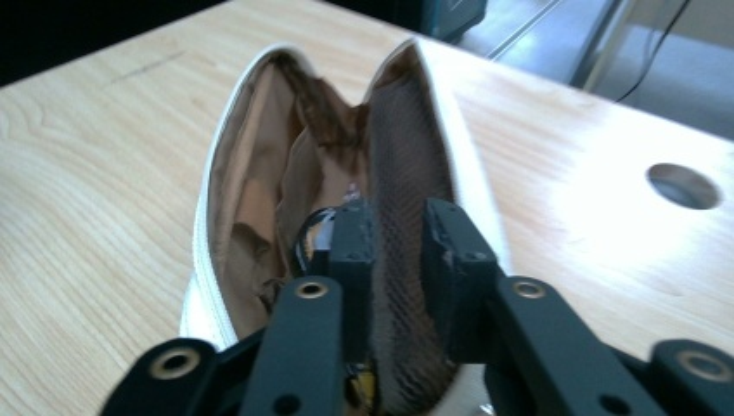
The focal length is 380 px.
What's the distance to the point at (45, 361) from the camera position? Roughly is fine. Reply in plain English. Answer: The depth is 20 cm.
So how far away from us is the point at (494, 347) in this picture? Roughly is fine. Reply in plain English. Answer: Close to 7 cm.
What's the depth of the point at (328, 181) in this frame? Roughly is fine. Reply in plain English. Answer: 27 cm.
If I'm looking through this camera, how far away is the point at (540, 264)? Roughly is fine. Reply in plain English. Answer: Somewhere near 24 cm.
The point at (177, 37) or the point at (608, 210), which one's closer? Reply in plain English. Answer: Going with the point at (608, 210).
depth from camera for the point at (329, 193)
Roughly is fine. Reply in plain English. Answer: Close to 26 cm.
